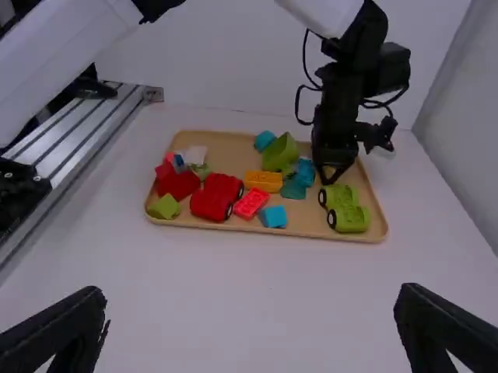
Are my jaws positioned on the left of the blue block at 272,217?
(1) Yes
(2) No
(1)
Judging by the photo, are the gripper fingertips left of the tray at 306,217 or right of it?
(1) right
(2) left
(2)
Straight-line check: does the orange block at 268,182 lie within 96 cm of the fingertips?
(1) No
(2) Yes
(2)
